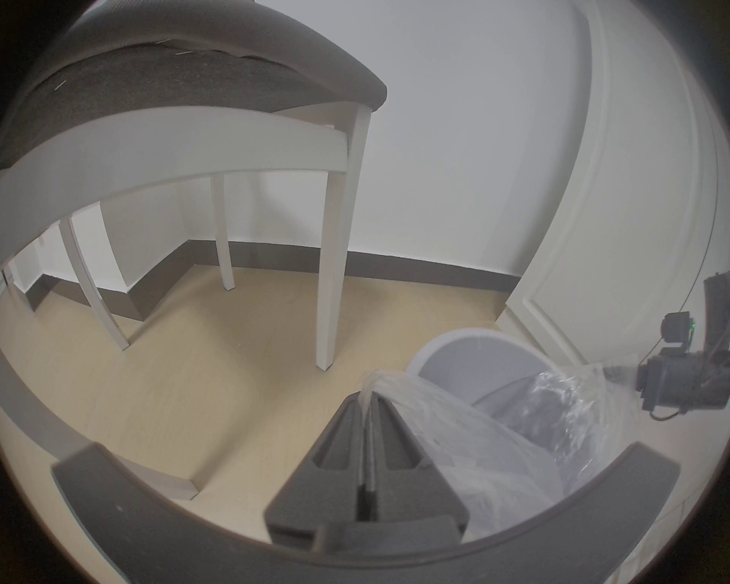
Give me the direct distance from the spot at pixel (521, 194) to the spot at pixel (506, 318).
Options: 21.6 centimeters | 95.5 centimeters | 45.4 centimeters
45.4 centimeters
Give the depth of the spot at pixel (242, 215) relative to the camera.
Options: 169.9 centimeters | 75.3 centimeters | 113.1 centimeters | 50.1 centimeters
50.1 centimeters
Check which of the spot at pixel (261, 161) and the spot at pixel (297, 322) is farther from the camera.
Options: the spot at pixel (261, 161) | the spot at pixel (297, 322)
the spot at pixel (297, 322)
Let me check the distance from the spot at pixel (297, 322) to the spot at pixel (242, 215).
Options: 36.4 centimeters | 18.5 centimeters | 25.9 centimeters | 51.1 centimeters
36.4 centimeters
Please give distance of the spot at pixel (261, 161) from the spot at pixel (469, 224).
Options: 32.9 centimeters | 67.9 centimeters
67.9 centimeters
